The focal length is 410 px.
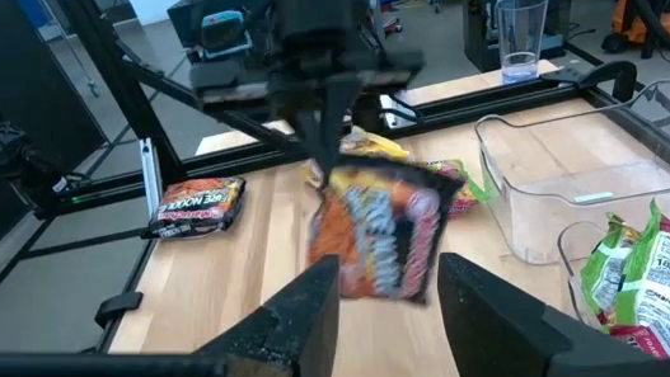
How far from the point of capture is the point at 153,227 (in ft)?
2.02

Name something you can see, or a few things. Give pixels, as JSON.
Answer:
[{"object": "hanging packet", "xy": [376, 227]}]

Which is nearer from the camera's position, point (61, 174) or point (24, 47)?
point (61, 174)

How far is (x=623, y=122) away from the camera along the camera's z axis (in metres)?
0.59

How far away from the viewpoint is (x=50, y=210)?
760 millimetres

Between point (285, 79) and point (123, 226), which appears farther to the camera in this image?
point (123, 226)

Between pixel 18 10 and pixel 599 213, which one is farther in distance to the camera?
pixel 18 10

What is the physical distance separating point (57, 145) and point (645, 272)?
3.28 m

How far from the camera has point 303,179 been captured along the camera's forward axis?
26.56 inches

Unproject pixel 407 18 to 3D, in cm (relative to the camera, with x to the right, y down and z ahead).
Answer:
(72.1, -168.9, 408.2)

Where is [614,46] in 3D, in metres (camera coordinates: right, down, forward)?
(1.775, -0.904, 2.549)

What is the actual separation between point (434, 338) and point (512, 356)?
351 millimetres

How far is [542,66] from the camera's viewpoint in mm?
779

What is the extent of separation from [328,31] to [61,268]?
2.30 m

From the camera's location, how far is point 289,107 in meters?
0.31

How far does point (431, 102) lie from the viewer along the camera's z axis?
745 mm

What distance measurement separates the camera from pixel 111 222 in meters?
2.31

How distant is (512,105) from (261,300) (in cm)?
51.8
